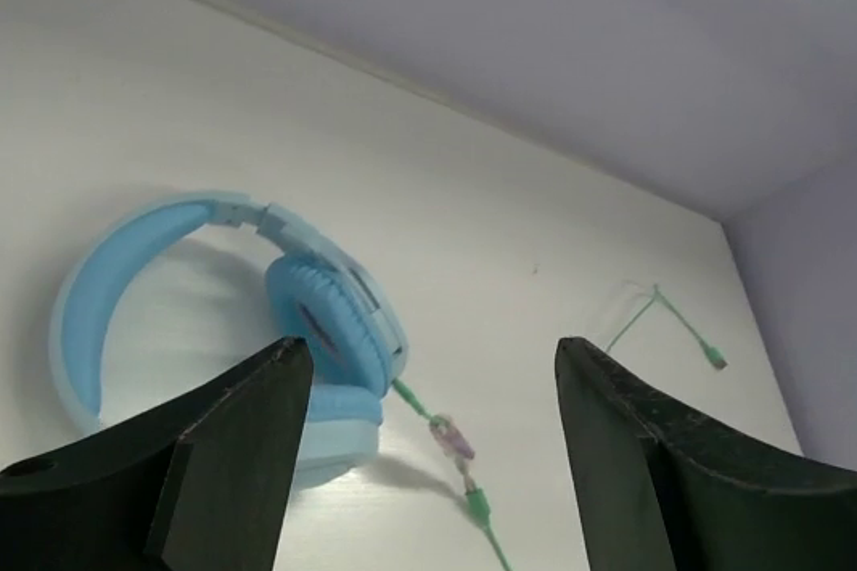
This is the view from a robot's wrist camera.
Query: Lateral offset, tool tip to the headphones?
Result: 7.5 cm to the left
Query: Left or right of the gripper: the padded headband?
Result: Left
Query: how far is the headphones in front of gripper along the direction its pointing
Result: 15.9 cm
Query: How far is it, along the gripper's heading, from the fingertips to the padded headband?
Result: 13.8 cm
